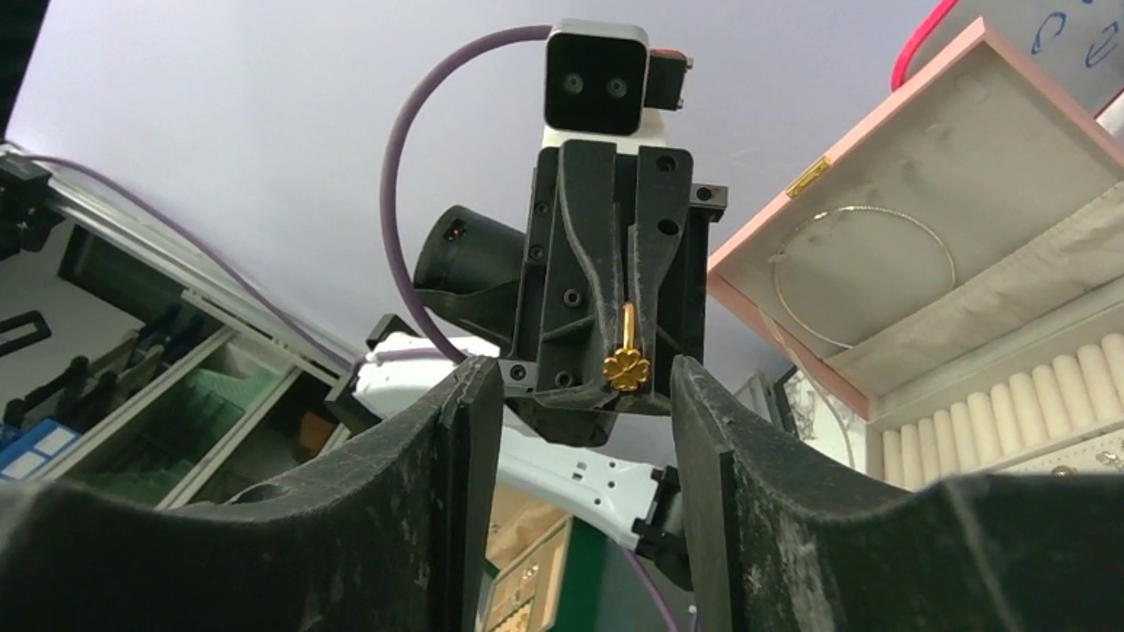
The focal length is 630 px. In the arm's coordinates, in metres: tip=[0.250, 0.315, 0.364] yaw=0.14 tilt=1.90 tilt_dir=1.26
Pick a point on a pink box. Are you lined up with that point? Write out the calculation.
Pink box: pixel (1081, 250)
Where the gripper would land if it went straight down: (619, 390)
Gap right in the picture ≈ 0.145 m
Gap up in the picture ≈ 0.203 m
Picture right, in the arm's axes = (cos(yaw), sin(yaw)) = (cos(0.14), sin(0.14)) = (0.990, 0.140)
Picture up, in the arm's axes = (-sin(yaw), cos(yaw)) = (-0.140, 0.990)
Move = gap right * picture right + gap up * picture up = 0.145 * (0.990, 0.140) + 0.203 * (-0.140, 0.990) = (0.115, 0.221) m
Goal = tip + move = (0.250, 0.315) + (0.115, 0.221) = (0.365, 0.536) m
Length of the move = sqrt(0.115^2 + 0.221^2) = 0.249 m
Lined up (within 0.02 m)? 0.249 >= 0.02, so no
